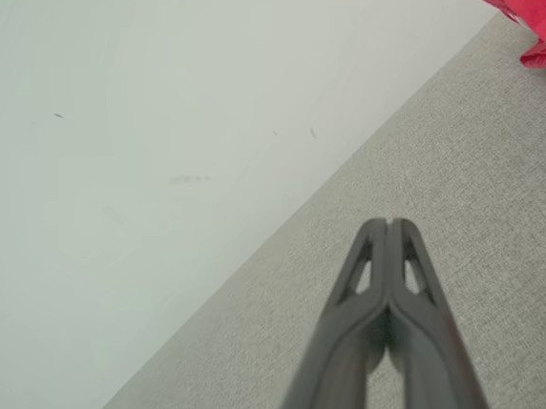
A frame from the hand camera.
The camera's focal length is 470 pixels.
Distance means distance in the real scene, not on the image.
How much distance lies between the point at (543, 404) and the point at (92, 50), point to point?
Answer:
61.6 centimeters
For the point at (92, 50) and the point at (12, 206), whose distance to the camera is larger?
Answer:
The point at (12, 206)
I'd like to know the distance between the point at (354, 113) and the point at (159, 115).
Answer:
24.8 centimeters
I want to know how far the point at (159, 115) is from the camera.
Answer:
65.1 centimeters
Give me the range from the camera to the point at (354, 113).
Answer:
62.5 centimeters
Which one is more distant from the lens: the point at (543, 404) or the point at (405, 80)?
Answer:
The point at (405, 80)
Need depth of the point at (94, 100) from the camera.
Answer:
65.0 centimeters
